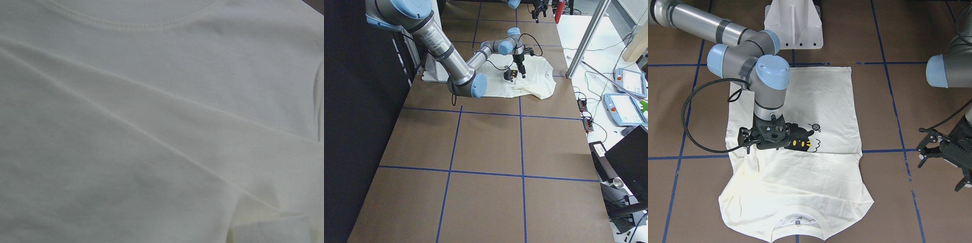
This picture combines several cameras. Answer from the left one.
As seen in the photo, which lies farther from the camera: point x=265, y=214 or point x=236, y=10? point x=236, y=10
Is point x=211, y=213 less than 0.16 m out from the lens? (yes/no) No.
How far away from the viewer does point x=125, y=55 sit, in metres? 0.254
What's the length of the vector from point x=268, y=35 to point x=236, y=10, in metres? 0.032
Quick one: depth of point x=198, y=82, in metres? 0.259
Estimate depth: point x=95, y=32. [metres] 0.254
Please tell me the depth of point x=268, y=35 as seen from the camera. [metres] 0.282
